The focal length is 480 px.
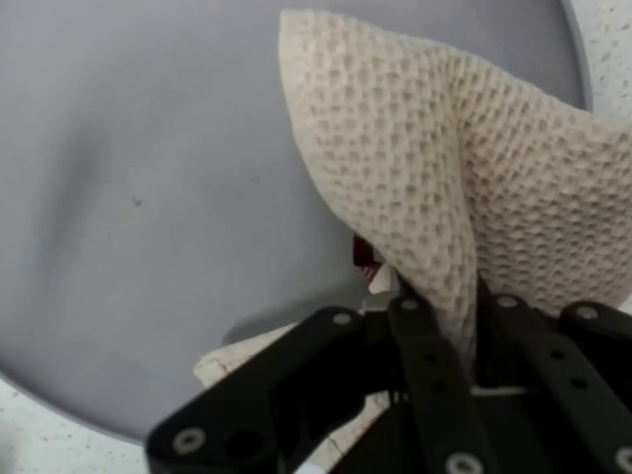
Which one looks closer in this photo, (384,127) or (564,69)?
(384,127)

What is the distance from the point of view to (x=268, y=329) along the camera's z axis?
0.22 meters

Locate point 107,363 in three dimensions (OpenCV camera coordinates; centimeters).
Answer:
(-9.6, 5.8, 22.9)

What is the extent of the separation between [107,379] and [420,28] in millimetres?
203

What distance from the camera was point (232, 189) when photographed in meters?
0.19

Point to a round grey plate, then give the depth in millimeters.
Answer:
[182,164], 189 millimeters

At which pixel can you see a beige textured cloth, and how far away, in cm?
[392,145], 12.5 cm

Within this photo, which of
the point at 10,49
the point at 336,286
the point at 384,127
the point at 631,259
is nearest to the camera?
the point at 384,127

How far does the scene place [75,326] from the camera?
0.22m

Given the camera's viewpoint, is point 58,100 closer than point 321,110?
No

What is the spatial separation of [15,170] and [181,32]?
84 mm

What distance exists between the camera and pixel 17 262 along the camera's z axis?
205 millimetres

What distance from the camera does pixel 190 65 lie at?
0.569 ft

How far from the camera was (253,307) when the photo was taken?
218 millimetres

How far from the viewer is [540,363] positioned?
91 millimetres

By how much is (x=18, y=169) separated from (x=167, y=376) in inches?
4.36

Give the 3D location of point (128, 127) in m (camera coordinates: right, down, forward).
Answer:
(-0.070, -0.041, 0.183)

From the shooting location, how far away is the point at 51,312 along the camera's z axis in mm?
216

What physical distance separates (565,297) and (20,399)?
251 millimetres
